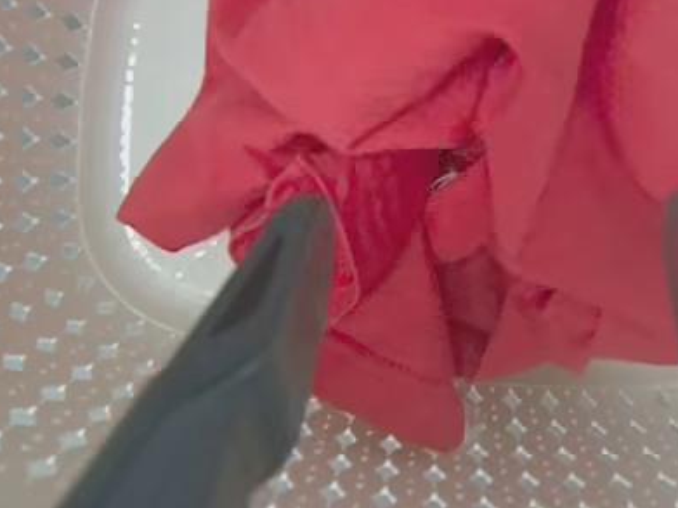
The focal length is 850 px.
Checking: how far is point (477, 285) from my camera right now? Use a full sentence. The camera sees point (477, 285) at a depth of 23.8 cm.
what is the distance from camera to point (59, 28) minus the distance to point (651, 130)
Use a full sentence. The distance from the camera to point (59, 28) minus the distance to point (651, 130) comes out to 11.1 cm.
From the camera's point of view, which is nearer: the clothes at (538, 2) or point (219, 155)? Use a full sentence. Measured from the camera, the closer of the clothes at (538, 2) and point (219, 155) is the clothes at (538, 2).
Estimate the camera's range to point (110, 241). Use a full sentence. The depth of point (110, 241) is 29.4 cm.
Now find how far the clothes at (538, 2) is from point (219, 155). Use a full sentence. Measured in 3D, the distance from point (219, 155) to the clothes at (538, 2) is 11.4 cm.
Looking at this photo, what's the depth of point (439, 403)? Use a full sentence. Relative to the camera, point (439, 403) sits at a depth of 23.5 cm.
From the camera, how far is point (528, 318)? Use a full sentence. The depth of point (528, 318) is 23.2 cm.
